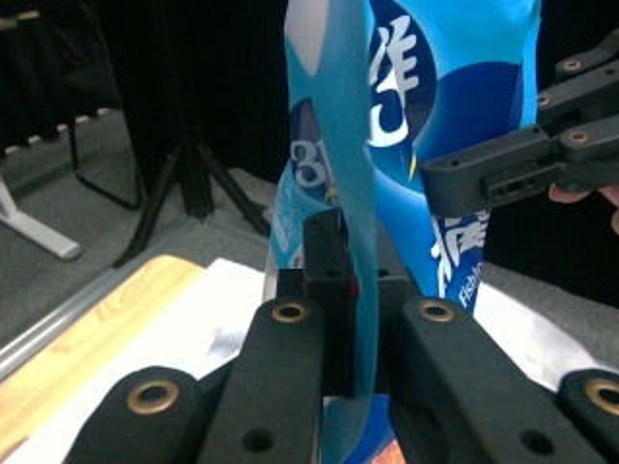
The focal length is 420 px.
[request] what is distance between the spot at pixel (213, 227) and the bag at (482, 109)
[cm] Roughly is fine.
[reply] About 144 cm
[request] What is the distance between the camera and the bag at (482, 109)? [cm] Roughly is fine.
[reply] About 14 cm
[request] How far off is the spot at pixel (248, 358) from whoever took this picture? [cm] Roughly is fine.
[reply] About 6 cm
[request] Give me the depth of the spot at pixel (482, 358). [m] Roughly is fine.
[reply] About 0.06 m
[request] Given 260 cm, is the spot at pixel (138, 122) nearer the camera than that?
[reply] Yes
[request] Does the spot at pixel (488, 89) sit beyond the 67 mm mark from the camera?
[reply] Yes
